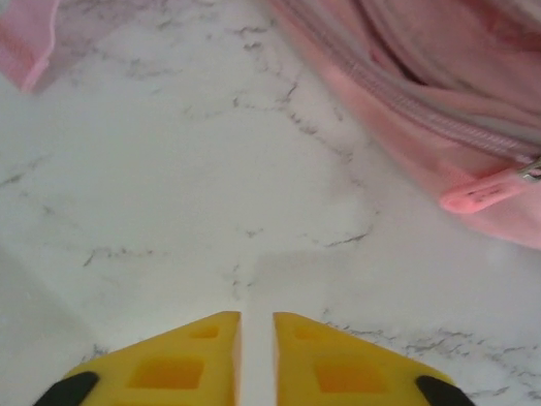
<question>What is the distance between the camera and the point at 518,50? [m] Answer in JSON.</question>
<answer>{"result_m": 0.139}</answer>
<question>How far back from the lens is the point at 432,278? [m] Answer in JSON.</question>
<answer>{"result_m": 0.167}</answer>
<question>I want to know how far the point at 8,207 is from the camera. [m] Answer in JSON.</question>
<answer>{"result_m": 0.136}</answer>
